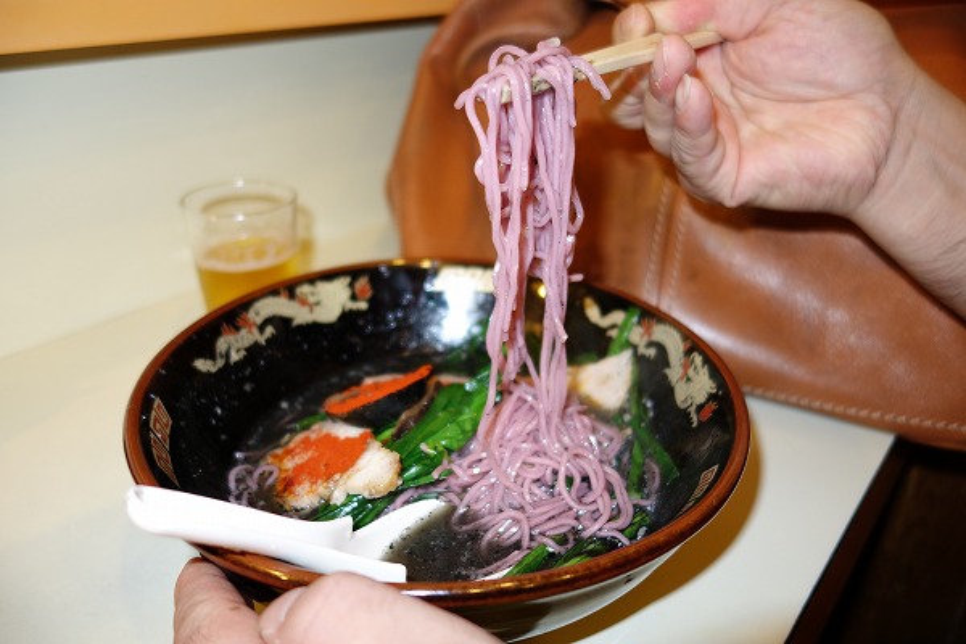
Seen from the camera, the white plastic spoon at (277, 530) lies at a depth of 321 mm.
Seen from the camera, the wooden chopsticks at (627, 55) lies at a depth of 375 mm.
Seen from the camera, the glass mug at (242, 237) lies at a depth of 506 mm.
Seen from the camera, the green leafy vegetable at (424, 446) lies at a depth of 406 mm.
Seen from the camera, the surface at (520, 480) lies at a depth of 396 mm.
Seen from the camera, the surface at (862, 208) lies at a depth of 425 mm.
